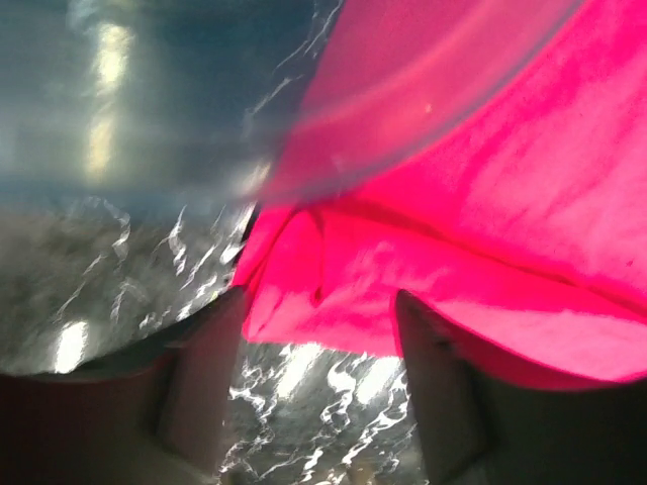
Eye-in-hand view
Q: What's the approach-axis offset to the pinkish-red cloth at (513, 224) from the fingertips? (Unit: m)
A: ~0.060 meters
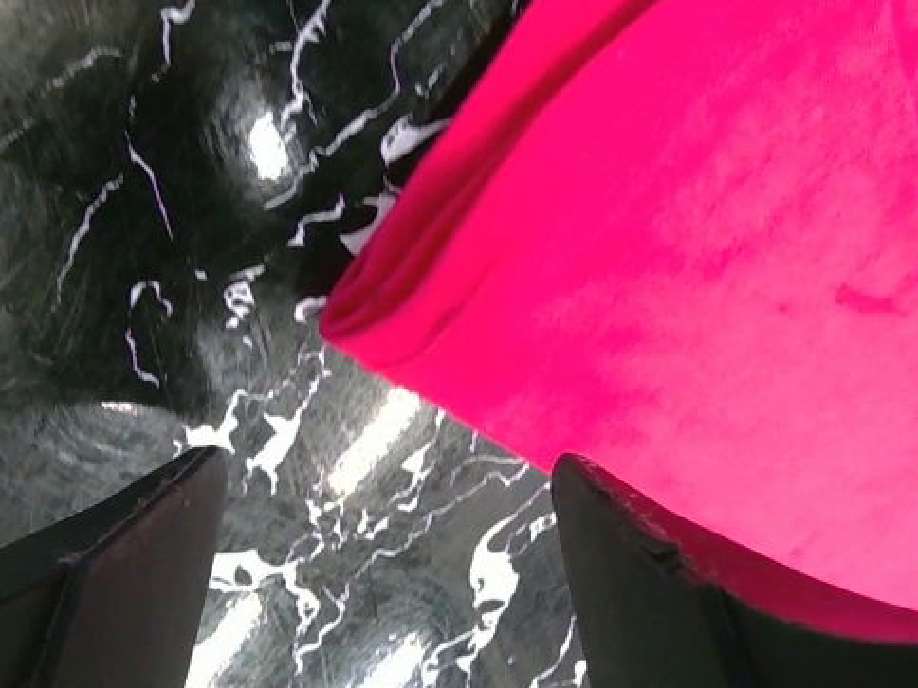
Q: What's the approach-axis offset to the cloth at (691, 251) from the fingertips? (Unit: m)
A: ~0.054 meters
